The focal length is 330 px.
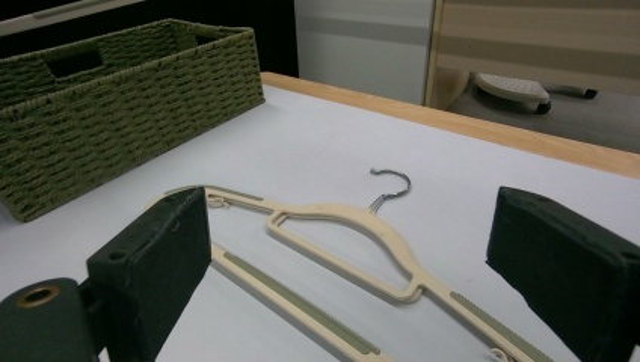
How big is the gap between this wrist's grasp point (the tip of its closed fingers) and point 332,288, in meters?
0.17

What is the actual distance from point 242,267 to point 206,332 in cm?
6.1

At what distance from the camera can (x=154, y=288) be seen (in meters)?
0.07

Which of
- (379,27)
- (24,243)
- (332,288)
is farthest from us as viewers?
(379,27)

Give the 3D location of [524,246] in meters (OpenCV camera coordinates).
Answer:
(0.054, 0.017, 0.085)

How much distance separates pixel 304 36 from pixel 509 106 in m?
1.18

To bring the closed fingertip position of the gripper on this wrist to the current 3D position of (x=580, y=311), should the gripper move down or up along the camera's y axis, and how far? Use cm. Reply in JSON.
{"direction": "down", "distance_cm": 2.0}

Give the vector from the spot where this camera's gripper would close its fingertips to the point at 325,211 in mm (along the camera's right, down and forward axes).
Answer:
(-2, 22, 222)

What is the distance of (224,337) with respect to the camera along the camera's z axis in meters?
0.24

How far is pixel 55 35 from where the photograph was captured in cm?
90.5

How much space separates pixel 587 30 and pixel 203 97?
4.281ft

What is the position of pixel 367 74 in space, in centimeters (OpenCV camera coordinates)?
(24.8, -54.5, 166.1)

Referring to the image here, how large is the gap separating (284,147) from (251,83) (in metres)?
0.16

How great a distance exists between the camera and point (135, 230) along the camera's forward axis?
0.07 metres

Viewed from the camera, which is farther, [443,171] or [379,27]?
[379,27]

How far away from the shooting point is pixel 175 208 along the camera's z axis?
3.13 inches

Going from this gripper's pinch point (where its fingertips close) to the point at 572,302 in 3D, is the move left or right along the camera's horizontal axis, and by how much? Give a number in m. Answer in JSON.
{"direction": "right", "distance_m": 0.047}

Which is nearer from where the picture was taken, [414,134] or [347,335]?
[347,335]

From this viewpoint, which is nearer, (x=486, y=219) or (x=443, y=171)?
(x=486, y=219)

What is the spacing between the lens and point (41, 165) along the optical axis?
14.09 inches

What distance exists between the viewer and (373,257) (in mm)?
290

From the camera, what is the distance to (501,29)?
125.4 centimetres

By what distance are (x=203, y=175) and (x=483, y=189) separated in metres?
0.33

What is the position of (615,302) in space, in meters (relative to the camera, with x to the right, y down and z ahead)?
(0.057, 0.023, 0.062)

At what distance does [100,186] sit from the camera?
41.0cm

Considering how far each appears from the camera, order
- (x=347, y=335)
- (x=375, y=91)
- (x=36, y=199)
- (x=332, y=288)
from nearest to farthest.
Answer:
(x=347, y=335)
(x=332, y=288)
(x=36, y=199)
(x=375, y=91)

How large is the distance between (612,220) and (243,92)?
490 millimetres
